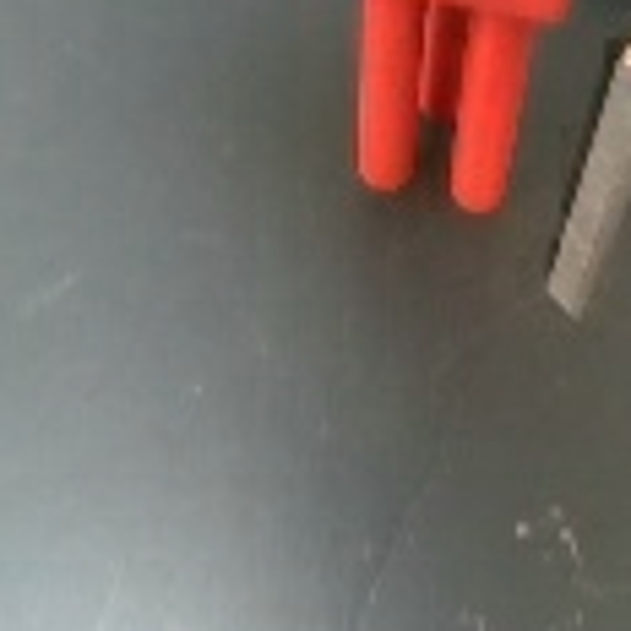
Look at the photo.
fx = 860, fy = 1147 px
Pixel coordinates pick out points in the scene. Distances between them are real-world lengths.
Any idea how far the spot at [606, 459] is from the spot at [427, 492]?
4.4cm.
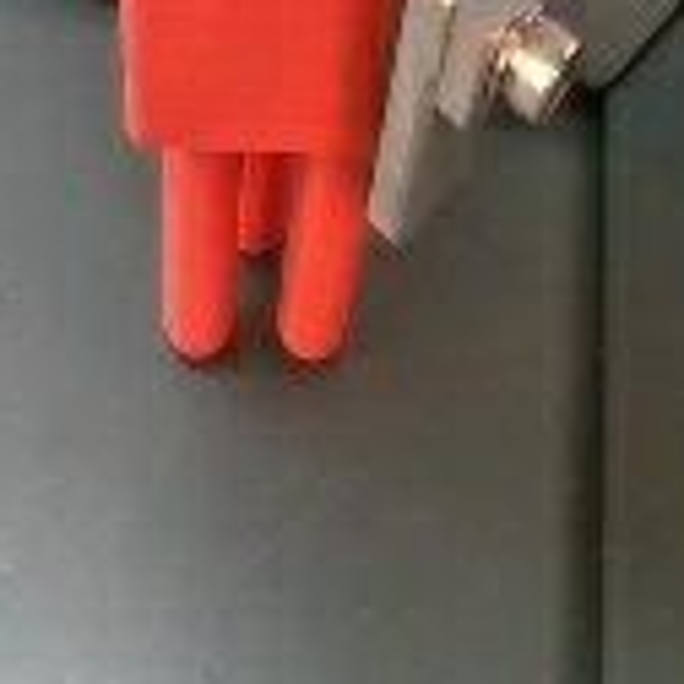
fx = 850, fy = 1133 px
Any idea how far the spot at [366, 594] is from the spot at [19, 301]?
9.7cm.
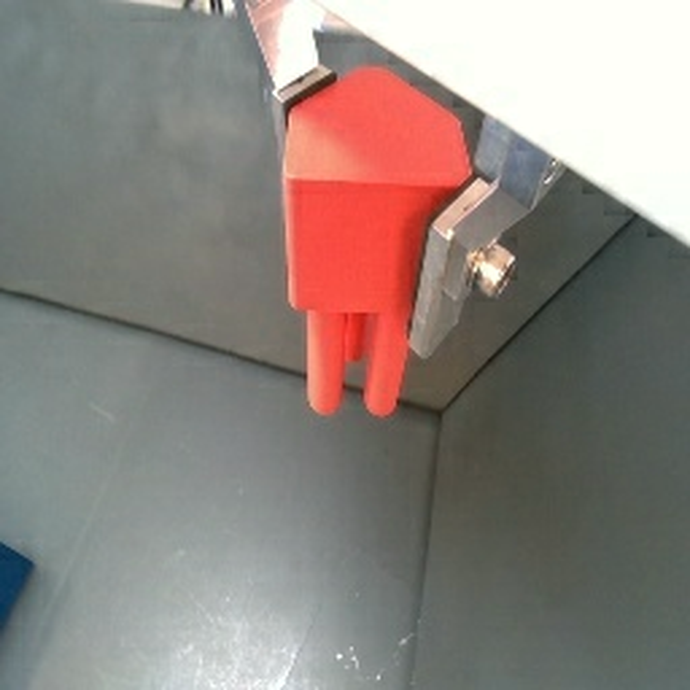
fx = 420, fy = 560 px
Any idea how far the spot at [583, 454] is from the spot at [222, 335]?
28.5cm.
